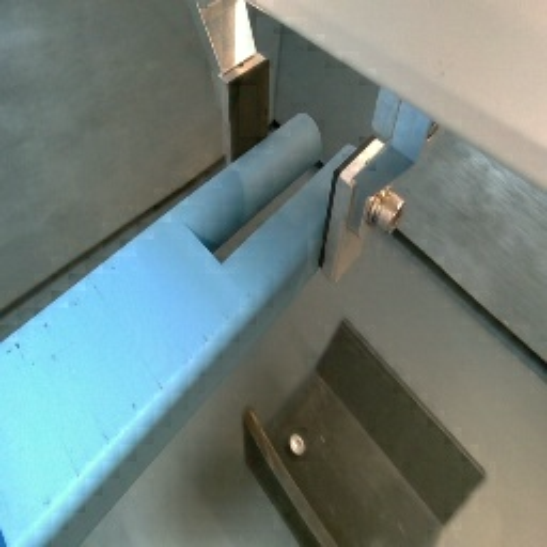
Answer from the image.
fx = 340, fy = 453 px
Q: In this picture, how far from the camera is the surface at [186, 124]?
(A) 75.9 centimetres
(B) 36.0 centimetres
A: (B)
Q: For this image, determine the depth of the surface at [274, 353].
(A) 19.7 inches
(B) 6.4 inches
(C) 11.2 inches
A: (C)
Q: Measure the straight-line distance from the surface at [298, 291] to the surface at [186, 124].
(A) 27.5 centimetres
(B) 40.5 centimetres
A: (A)
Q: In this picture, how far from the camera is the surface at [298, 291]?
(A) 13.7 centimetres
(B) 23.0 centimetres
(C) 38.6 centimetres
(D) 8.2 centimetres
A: (A)
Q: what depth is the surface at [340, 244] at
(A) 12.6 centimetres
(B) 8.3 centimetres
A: (A)
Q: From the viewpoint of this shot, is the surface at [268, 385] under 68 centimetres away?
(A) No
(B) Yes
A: (B)
